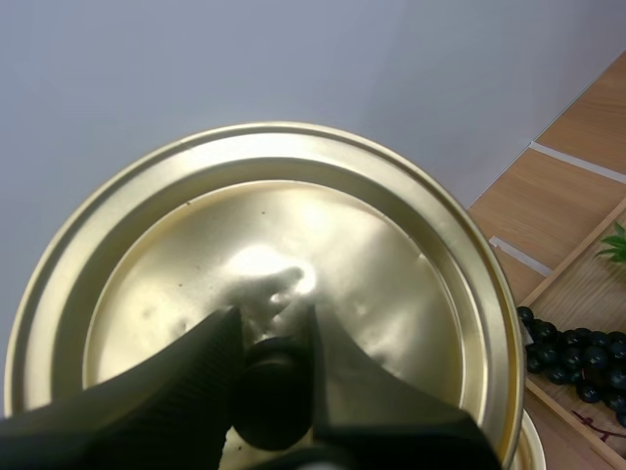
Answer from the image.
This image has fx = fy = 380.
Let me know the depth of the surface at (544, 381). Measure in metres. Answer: 0.405 metres
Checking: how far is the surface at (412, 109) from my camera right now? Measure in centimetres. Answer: 39.2 centimetres
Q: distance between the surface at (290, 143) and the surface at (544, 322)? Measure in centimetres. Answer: 38.6 centimetres
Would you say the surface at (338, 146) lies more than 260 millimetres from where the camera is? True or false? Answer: false
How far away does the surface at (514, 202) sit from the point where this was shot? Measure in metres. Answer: 0.539 metres
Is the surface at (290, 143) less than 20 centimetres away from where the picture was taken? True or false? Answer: true
